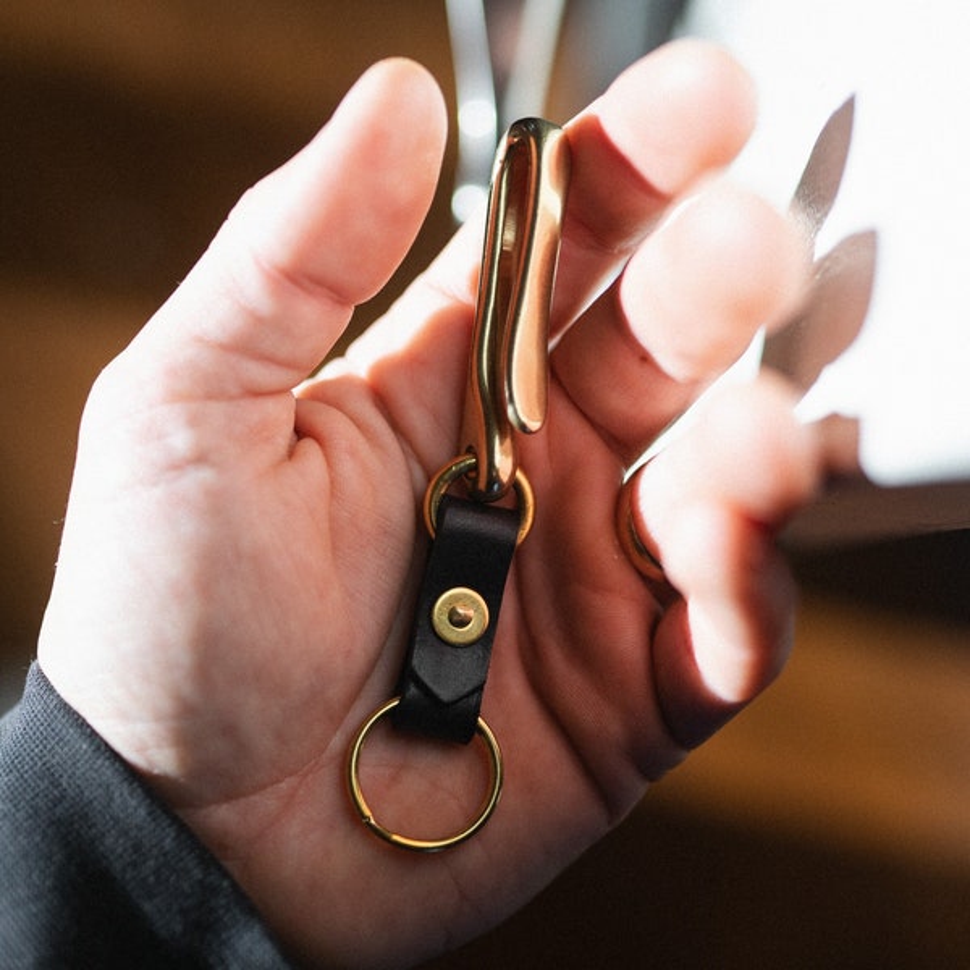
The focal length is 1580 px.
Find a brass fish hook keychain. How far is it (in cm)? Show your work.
Pixel: (484, 474)
Edges: (413, 849), (548, 125)
Span in the image = √((548 − 413)² + (849 − 125)²) = 736 px
Actual span ≈ 13.5 cm
Depth = focal length × actual span ÷ span in the image = 1580 × 13.5 ÷ 736 = 29.0 cm
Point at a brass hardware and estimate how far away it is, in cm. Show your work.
Pixel: (514, 303)
Edges: (489, 500), (537, 118)
Span in the image = √((537 − 489)² + (500 − 118)²) = 385 px
Actual span ≈ 6.9 cm
Depth = focal length × actual span ÷ span in the image = 1580 × 6.9 ÷ 385 = 28.3 cm
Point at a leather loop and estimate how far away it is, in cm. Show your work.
Pixel: (434, 657)
Edges: (430, 734), (482, 505)
Span in the image = √((482 − 430)² + (734 − 505)²) = 235 px
Actual span ≈ 4.3 cm
Depth = focal length × actual span ÷ span in the image = 1580 × 4.3 ÷ 235 = 28.9 cm
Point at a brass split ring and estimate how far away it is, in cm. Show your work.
Pixel: (408, 839)
Edges: (348, 778), (498, 797)
Span in the image = √((498 − 348)² + (797 − 778)²) = 151 px
Actual span ≈ 2.8 cm
Depth = focal length × actual span ÷ span in the image = 1580 × 2.8 ÷ 151 = 29.3 cm
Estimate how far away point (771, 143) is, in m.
0.333
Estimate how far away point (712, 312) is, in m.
0.293
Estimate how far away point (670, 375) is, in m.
0.302
